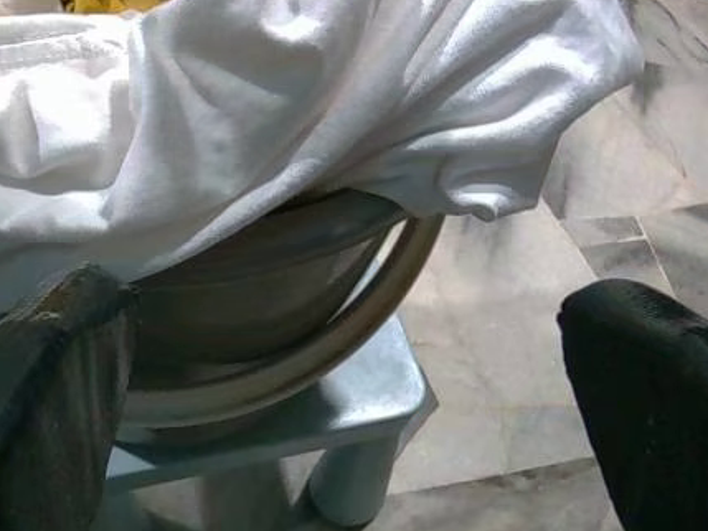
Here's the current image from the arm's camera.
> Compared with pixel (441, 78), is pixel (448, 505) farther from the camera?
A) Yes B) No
A
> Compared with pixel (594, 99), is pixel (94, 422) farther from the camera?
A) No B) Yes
A
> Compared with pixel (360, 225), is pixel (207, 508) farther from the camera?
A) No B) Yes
B
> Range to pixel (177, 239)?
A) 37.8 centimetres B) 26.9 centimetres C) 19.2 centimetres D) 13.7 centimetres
C
